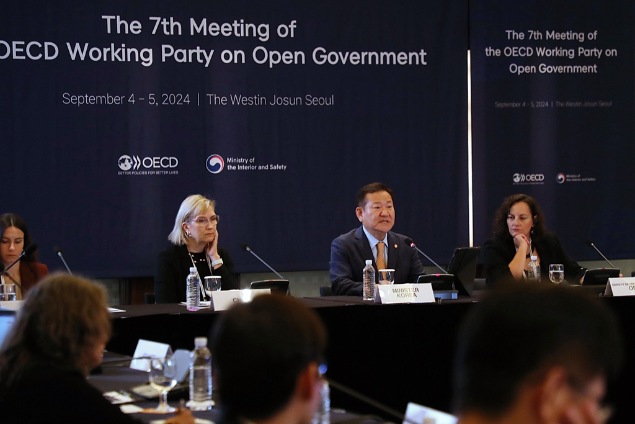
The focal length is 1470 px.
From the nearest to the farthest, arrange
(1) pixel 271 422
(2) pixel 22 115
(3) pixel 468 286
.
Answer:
1. (1) pixel 271 422
2. (3) pixel 468 286
3. (2) pixel 22 115

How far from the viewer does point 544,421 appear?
1.45 metres

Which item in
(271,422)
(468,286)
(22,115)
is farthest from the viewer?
(22,115)

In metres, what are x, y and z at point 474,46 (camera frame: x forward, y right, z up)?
(11.02, 1.18, 1.24)

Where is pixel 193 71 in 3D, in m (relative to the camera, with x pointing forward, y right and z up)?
(10.25, -0.87, 0.98)

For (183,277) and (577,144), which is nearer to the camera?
(183,277)

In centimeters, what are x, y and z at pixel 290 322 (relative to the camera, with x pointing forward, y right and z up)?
(207, -4, -16)

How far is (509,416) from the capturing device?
1.49 metres

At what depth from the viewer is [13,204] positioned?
9.66m

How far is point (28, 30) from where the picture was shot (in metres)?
9.70

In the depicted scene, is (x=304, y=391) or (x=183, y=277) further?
(x=183, y=277)

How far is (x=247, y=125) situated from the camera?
10437mm

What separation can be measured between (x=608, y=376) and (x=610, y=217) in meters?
9.87

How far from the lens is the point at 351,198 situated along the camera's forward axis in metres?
10.7

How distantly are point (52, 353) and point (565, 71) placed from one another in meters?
8.64

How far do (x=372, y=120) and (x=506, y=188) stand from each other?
3.81 feet

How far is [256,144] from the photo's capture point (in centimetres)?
1045

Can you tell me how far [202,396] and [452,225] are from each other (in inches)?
283

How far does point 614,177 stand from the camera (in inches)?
441

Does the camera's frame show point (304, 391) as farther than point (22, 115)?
No

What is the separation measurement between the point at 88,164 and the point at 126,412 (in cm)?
649

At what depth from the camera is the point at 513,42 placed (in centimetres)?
1113

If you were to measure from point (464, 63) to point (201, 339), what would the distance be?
23.6ft
